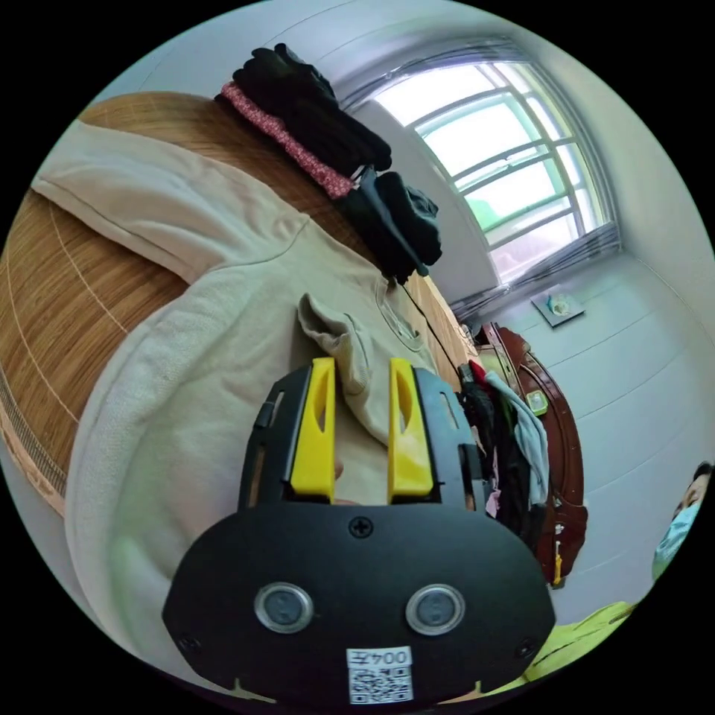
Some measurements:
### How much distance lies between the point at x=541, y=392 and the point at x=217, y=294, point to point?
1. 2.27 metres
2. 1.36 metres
1. 2.27 metres

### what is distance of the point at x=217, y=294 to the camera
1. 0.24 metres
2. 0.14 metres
2. 0.14 metres

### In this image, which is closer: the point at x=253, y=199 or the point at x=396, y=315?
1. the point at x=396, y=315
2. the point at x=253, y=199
2. the point at x=253, y=199

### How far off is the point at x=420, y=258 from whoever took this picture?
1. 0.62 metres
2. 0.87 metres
1. 0.62 metres

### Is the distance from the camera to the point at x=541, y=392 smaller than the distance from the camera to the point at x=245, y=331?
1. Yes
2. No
2. No

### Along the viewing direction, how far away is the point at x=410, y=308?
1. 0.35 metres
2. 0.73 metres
2. 0.73 metres

